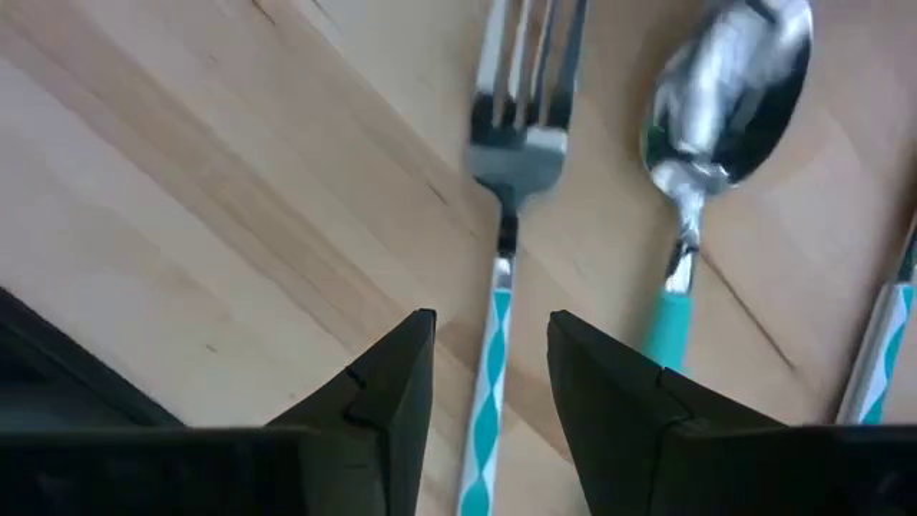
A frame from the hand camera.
**If the gripper's lateral error is its position minus the spoon @ [711, 129]'s, with leftward positive in the camera view, is that error negative or positive?**
positive

**Of the two ends of the x-interval covering the fork @ [517, 166] and the spoon @ [711, 129], which, right or left, is set by the spoon @ [711, 129]?**
right

